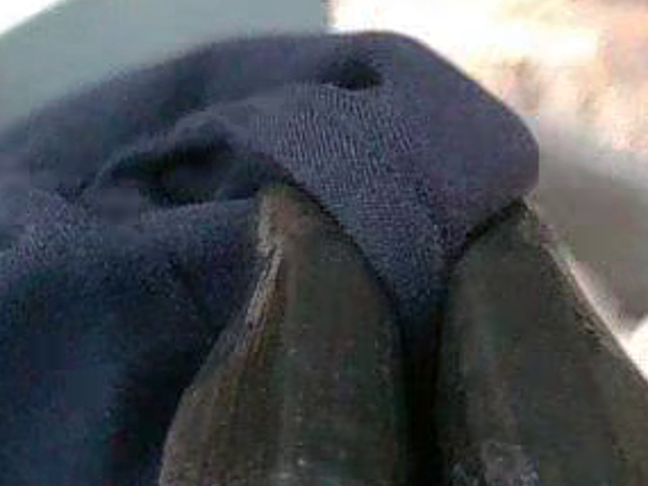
The depth of the spot at pixel x=483, y=241 is 7.7 centimeters.
In terms of distance to the camera, between the spot at pixel x=485, y=210 and the spot at pixel x=517, y=69 the larger belongs to the spot at pixel x=517, y=69.
Looking through the camera, the spot at pixel x=192, y=482 is about 6.2 centimeters away.
The spot at pixel x=155, y=387 and the spot at pixel x=560, y=330 differ in depth, and the closer of them is the spot at pixel x=560, y=330.
The spot at pixel x=155, y=387 and the spot at pixel x=483, y=241 sit about 4.2 centimeters from each other.
The 3D distance between the spot at pixel x=485, y=210 and the spot at pixel x=192, y=482 comes to 3.4 centimeters.
Looking through the camera, the spot at pixel x=558, y=260 is about 7.6 centimeters away.
The spot at pixel x=517, y=69 and the spot at pixel x=560, y=330 sit about 120.6 centimeters from each other.
